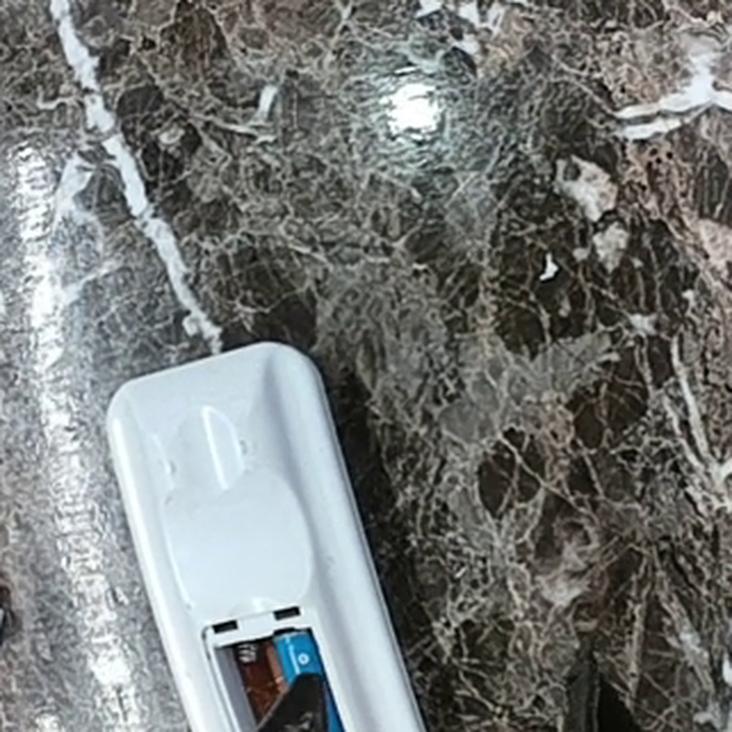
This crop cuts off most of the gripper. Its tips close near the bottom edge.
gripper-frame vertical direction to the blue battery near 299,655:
down
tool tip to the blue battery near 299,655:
2.5 in
